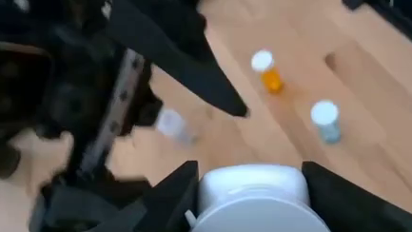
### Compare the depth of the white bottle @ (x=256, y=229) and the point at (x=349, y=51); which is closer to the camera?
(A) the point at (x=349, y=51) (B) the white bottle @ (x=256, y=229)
B

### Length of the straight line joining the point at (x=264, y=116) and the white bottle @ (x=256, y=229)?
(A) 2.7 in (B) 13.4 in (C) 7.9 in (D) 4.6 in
B

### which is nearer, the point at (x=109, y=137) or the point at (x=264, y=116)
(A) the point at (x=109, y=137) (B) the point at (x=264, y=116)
A

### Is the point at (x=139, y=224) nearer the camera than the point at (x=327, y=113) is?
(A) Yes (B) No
A

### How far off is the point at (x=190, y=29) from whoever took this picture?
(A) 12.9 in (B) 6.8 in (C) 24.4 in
B

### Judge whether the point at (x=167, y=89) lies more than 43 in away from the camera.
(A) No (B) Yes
A

